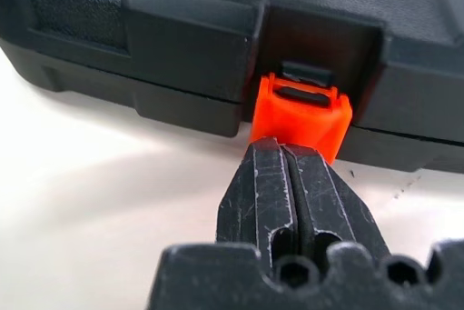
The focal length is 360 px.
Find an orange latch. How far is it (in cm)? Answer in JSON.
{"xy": [300, 112], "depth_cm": 9.7}
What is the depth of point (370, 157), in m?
0.131
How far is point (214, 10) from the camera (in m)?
0.094
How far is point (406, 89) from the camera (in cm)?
9.9
